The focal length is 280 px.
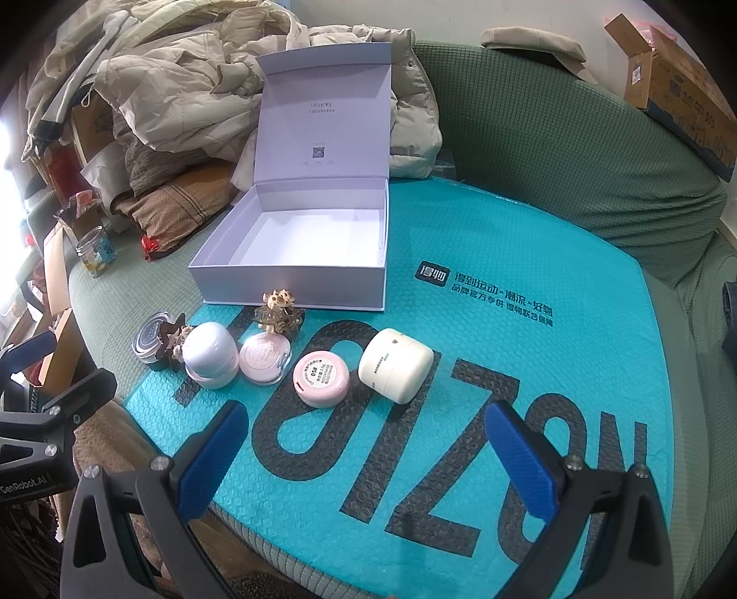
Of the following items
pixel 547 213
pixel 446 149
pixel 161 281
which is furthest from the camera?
pixel 446 149

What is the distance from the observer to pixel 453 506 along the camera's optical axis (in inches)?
7.00

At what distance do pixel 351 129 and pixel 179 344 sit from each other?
0.382 metres

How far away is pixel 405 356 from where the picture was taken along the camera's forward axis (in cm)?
21.1

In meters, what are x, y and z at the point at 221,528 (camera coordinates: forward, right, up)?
(0.164, -0.119, -0.174)

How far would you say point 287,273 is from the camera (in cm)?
26.9

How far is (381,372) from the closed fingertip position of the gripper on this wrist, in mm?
84

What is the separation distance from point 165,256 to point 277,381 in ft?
1.145

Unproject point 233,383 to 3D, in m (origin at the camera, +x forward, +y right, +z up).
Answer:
(0.247, -0.127, -0.062)

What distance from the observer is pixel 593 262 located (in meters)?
0.359

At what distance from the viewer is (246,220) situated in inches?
15.47

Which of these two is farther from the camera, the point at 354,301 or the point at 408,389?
the point at 354,301

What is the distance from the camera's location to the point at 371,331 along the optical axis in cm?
28.9

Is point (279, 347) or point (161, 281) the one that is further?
point (161, 281)

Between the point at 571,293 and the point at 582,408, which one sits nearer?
the point at 582,408

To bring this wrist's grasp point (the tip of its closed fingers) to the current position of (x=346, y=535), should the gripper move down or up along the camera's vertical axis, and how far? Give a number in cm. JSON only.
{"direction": "down", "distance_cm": 12.4}

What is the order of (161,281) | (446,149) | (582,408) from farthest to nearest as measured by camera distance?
1. (446,149)
2. (161,281)
3. (582,408)

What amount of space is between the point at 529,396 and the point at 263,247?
379 mm

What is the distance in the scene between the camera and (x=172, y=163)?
0.384 meters

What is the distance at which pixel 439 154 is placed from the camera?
52.9 cm

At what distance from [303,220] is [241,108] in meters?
0.259

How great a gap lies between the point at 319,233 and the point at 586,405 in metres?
0.406

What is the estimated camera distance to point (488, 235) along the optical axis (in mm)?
397

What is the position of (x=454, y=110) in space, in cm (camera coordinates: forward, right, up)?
(44.3, 18.2, 42.4)

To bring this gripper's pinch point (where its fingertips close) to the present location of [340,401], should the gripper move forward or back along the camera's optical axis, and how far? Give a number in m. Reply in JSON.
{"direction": "forward", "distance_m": 0.108}

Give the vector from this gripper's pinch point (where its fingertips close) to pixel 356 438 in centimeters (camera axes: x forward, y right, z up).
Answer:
(9.0, -0.9, -6.3)

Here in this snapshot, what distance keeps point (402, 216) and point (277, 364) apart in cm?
30.4
